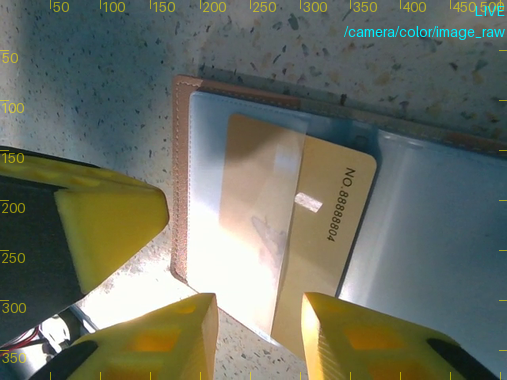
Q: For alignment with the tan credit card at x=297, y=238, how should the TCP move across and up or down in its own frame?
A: Right 1.4 centimetres / up 0.7 centimetres.
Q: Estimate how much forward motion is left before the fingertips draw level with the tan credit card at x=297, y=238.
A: Roughly 2.6 centimetres.
